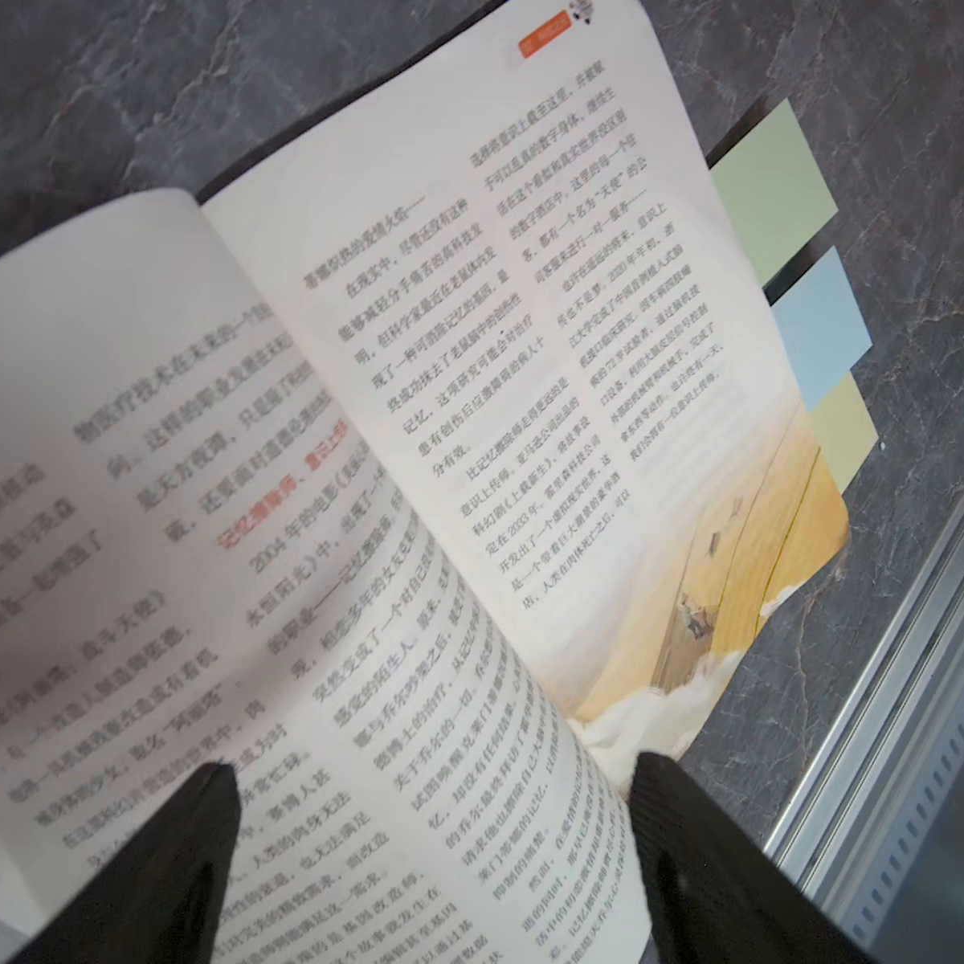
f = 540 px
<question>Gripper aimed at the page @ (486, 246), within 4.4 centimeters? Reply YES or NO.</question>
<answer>NO</answer>
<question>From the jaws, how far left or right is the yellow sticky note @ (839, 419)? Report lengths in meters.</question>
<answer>Estimate: 0.202 meters to the right.</answer>
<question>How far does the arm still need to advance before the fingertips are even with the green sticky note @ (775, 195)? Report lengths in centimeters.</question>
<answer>18.9 centimeters.</answer>
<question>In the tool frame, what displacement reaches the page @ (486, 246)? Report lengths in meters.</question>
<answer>In the end effector's own frame, reaching the page @ (486, 246) takes a move of 0.017 meters to the right, 0.071 meters up and 0.131 meters forward.</answer>
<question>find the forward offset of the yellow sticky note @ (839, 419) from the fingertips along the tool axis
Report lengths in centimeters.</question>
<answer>The yellow sticky note @ (839, 419): 19.0 centimeters.</answer>
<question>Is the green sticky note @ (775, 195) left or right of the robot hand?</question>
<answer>Right, that's it.</answer>
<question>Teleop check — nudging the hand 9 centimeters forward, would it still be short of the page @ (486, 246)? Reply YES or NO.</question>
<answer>YES</answer>
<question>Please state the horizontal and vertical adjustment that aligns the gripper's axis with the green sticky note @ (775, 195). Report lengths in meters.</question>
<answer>Move the gripper 0.143 meters to the right and 0.085 meters up.</answer>
